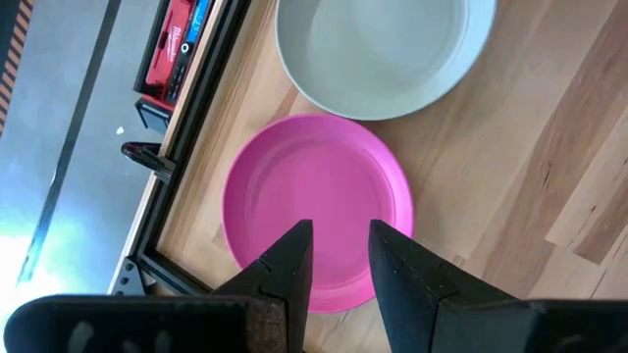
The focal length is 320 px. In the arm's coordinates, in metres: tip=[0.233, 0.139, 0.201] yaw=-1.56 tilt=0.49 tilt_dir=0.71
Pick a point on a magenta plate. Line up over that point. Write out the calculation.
Magenta plate: pixel (317, 172)
Where the gripper would land: (396, 202)
Gap right in the picture ≈ -0.081 m
Gap up in the picture ≈ 0.030 m
Picture right, in the arm's axes = (cos(yaw), sin(yaw)) = (cos(-1.56), sin(-1.56)) = (0.011, -1.000)
Picture up, in the arm's axes = (-sin(yaw), cos(yaw)) = (1.000, 0.011)
Move = gap right * picture right + gap up * picture up = -0.081 * (0.011, -1.000) + 0.030 * (1.000, 0.011) = (0.029, 0.081) m
Target = tip + move = (0.233, 0.139) + (0.029, 0.081) = (0.262, 0.220) m
Length of the move = sqrt(0.029^2 + 0.081^2) = 0.086 m
Lined up before moving (within 0.02 m)? 0.086 >= 0.02, so no
